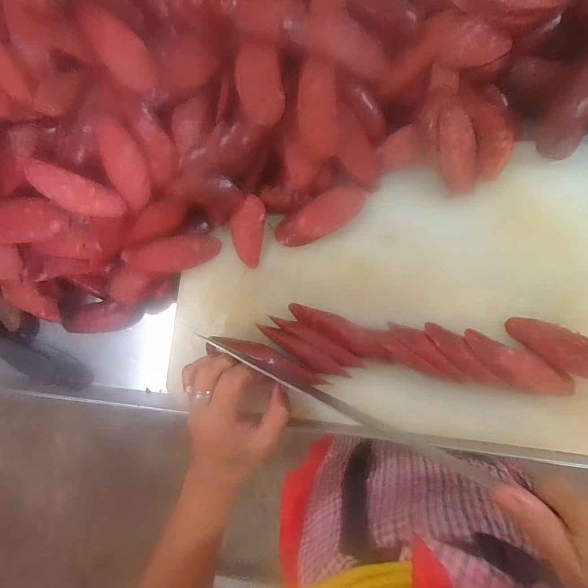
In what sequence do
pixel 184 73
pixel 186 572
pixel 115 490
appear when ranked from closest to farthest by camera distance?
pixel 186 572 → pixel 184 73 → pixel 115 490

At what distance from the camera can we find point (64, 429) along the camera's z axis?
52.00 inches

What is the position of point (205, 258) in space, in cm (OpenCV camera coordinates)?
(-9.6, -3.9, 38.7)

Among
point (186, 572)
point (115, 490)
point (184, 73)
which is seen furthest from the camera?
point (115, 490)

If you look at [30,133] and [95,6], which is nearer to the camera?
[95,6]

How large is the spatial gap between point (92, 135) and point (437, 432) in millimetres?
422

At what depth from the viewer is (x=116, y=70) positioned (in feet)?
1.02

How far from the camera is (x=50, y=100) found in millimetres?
318

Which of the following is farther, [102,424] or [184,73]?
[102,424]

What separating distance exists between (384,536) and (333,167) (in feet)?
1.12

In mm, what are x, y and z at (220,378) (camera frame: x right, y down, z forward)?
(-61, 71, 297)

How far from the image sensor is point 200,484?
32.2 cm

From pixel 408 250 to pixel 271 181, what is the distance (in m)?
0.16

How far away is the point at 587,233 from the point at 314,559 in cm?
41.0

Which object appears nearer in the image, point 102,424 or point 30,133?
point 30,133

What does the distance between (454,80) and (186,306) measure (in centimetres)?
35.6

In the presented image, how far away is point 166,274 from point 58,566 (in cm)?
151.5

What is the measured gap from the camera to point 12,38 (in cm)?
30.7

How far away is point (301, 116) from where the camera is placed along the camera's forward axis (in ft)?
1.08

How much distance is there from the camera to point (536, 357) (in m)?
0.31

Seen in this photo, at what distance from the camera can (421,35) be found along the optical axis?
12.35 inches

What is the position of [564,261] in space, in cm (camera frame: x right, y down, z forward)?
(25.6, -3.0, 32.7)

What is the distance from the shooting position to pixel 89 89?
1.037 ft
